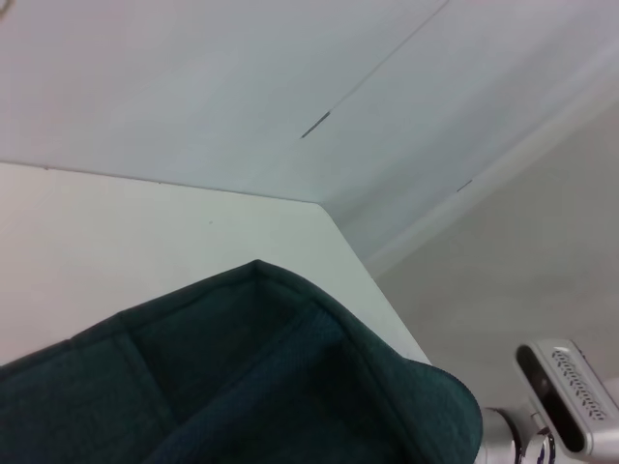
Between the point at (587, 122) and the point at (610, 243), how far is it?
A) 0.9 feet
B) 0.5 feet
A) 0.9 feet

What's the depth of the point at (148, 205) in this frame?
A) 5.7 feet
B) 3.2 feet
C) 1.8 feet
C) 1.8 feet

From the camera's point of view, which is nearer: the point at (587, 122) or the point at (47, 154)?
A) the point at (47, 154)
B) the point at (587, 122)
A) the point at (47, 154)

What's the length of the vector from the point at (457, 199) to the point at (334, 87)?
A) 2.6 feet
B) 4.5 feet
A) 2.6 feet

